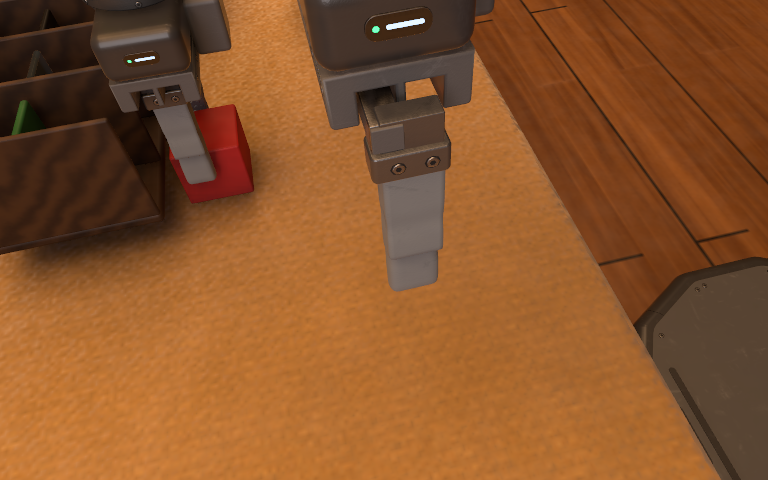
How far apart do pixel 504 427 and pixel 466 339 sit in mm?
59

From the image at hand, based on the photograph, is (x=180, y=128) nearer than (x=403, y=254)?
No

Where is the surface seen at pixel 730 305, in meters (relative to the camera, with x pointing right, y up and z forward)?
(0.551, -0.104, 0.913)

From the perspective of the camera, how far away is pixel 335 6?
14.9 centimetres

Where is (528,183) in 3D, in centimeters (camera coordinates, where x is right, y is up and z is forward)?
(11.1, 4.3, 44.1)

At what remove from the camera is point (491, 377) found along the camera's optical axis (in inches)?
13.65

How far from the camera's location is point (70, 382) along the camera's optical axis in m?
0.362

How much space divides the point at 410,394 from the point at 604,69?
1.623 metres

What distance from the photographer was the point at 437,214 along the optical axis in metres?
0.202

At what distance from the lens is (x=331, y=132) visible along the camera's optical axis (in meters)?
0.490

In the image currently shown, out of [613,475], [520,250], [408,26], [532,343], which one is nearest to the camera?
[408,26]

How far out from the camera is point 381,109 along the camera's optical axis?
17.0 cm

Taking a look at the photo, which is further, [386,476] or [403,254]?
[386,476]

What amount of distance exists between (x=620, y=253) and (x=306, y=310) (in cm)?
109.0

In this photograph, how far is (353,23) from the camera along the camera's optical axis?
0.153m

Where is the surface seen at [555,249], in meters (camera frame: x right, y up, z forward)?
(0.120, -0.007, 0.402)

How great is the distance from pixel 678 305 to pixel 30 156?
0.908 m

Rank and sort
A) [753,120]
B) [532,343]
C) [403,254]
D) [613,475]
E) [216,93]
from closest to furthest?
[403,254] → [613,475] → [532,343] → [216,93] → [753,120]

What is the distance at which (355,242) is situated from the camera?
1.365ft

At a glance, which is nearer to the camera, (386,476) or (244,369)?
(386,476)

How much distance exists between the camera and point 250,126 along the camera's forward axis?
50.1cm

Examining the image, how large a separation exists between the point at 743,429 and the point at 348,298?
0.699 metres

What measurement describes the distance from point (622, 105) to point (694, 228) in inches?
17.62
